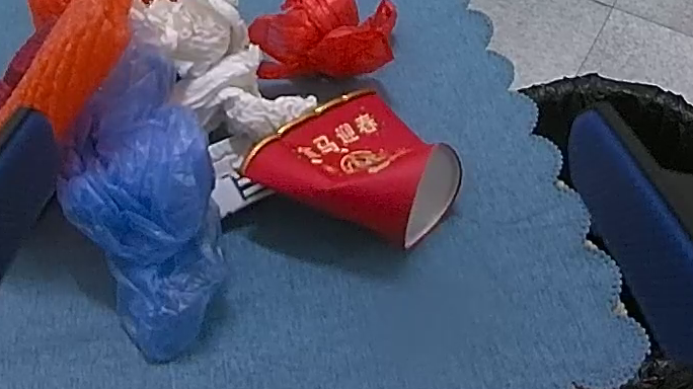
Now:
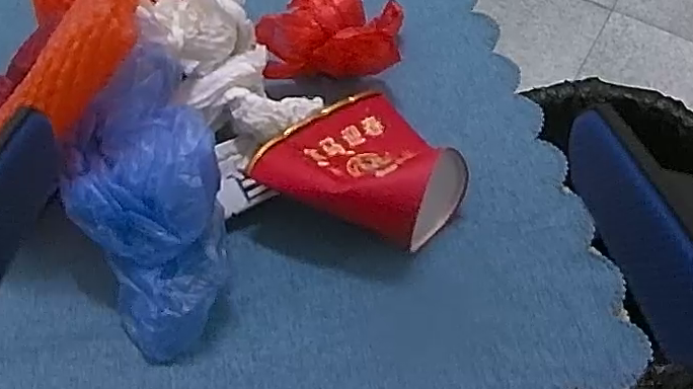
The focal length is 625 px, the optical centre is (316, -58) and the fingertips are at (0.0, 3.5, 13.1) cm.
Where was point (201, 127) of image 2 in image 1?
[195, 126]
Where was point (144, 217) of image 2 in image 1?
[141, 216]
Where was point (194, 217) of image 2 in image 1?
[190, 216]
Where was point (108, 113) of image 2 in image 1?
[104, 115]
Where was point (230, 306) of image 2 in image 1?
[228, 305]
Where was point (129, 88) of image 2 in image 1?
[124, 89]
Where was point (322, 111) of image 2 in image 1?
[316, 110]
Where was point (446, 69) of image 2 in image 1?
[444, 69]
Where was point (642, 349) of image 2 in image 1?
[641, 345]
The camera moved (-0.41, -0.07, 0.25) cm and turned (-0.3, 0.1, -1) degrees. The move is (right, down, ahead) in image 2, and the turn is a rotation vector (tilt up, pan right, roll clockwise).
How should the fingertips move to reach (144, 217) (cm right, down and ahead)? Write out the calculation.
Same point in image 1: (141, 216)
Lens distortion: too large to triangulate
Depth ≈ 23.7 cm
Right of the camera ≈ -7.2 cm
Down from the camera ≈ 11.5 cm
From the fingertips = (right, down, depth) - fingertips = (-7.2, 11.5, 23.7) - (0.0, 3.5, 13.1) = (-7.2, 8.0, 10.6) cm
Would closing now pinch that exact spot? no
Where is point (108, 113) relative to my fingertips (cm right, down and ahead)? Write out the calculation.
Same point in image 1: (104, 115)
Lens distortion: too large to triangulate
Depth ≈ 26.1 cm
Right of the camera ≈ -9.3 cm
Down from the camera ≈ 7.7 cm
From the fingertips = (right, down, depth) - fingertips = (-9.3, 7.7, 26.1) - (0.0, 3.5, 13.1) = (-9.3, 4.2, 13.0) cm
Would closing now pinch that exact spot? no
